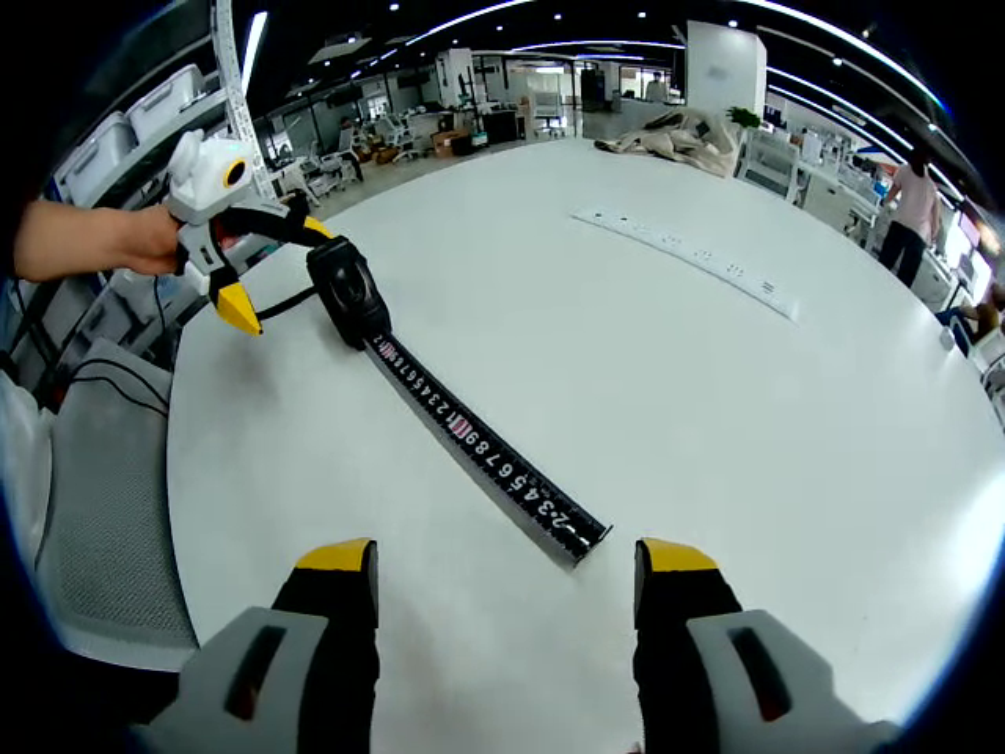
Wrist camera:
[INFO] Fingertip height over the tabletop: 3.8 centimetres.
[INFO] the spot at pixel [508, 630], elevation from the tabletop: 0.0 centimetres.
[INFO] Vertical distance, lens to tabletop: 17.4 centimetres.
